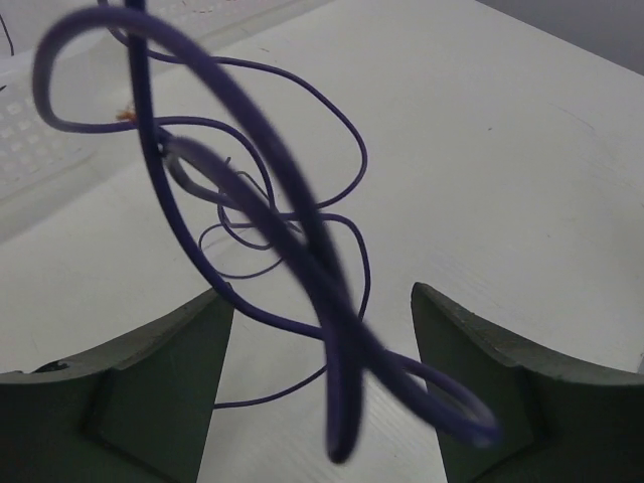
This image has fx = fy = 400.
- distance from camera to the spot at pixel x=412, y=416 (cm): 22.0
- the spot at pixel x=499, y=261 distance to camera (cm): 28.4
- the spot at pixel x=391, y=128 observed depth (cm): 35.6
